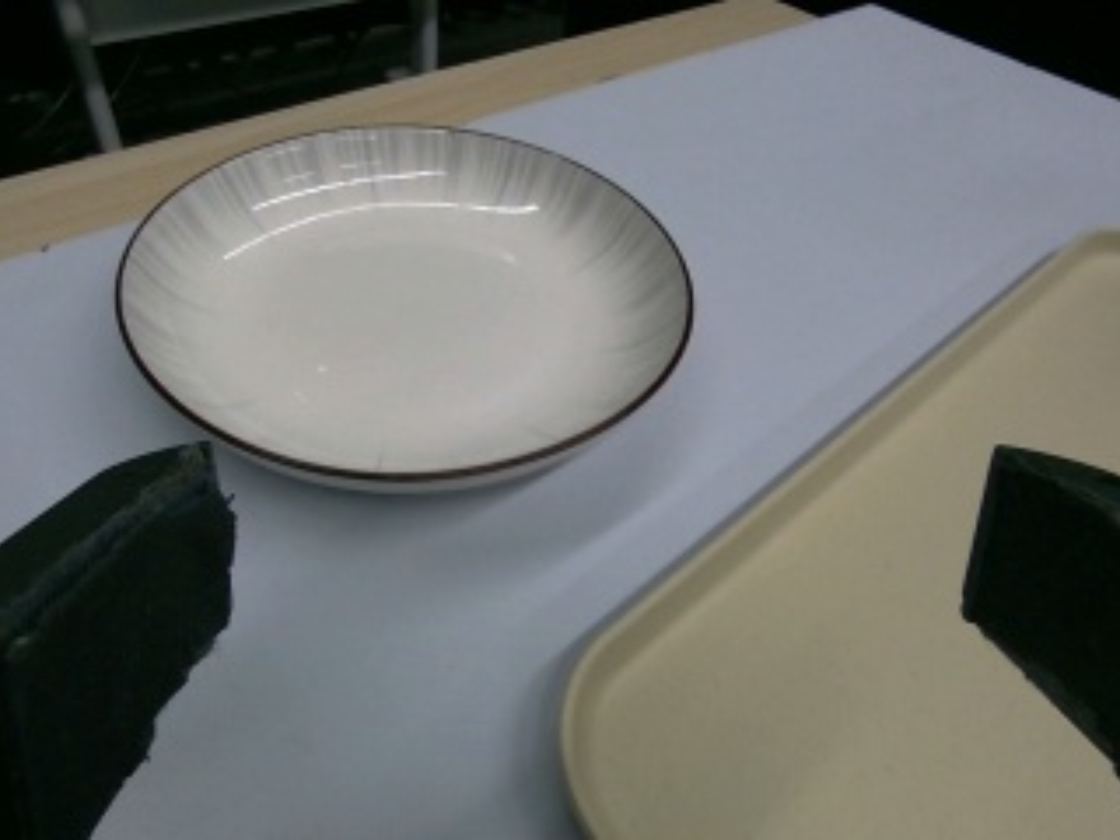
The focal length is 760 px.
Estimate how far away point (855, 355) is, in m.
0.29
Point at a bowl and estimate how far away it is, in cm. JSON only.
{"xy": [404, 299], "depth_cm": 28.4}
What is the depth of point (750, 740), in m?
0.18
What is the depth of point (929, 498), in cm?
24.1
